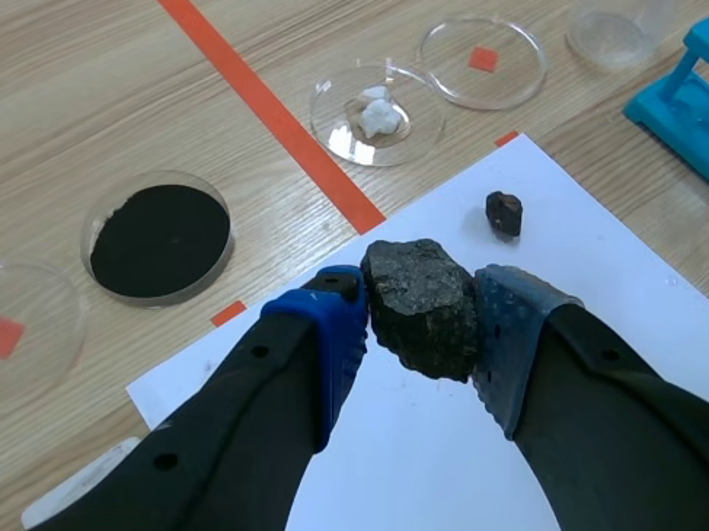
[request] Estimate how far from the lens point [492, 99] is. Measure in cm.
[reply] ~39.8 cm
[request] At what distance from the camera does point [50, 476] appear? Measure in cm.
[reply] ~27.5 cm
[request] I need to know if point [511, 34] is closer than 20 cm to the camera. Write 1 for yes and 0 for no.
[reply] 0
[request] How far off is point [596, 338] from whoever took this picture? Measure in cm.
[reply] ~10.5 cm
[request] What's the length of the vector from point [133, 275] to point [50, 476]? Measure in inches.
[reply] ~4.4 in
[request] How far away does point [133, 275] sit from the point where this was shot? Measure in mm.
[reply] ~326 mm
